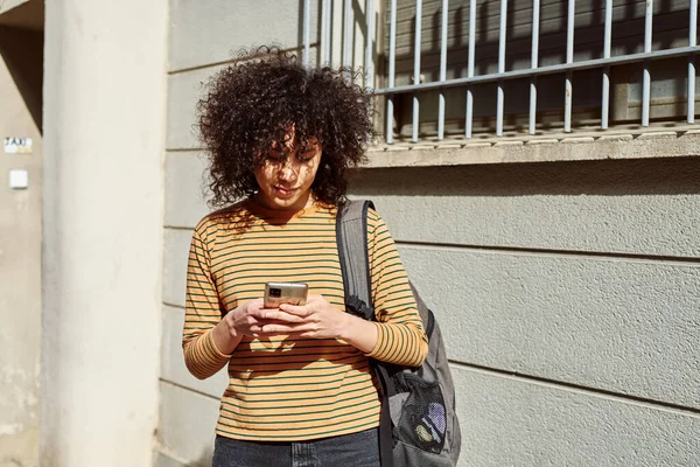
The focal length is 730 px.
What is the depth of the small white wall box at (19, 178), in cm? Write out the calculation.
Edges: (8, 179), (28, 179)
Physical span ~ 15.8 cm
Span in pixels = 28 - 8 = 20 px
Distance = focal length * physical span / span in pixels = 730 * 15.8 / 20 = 576.7 cm
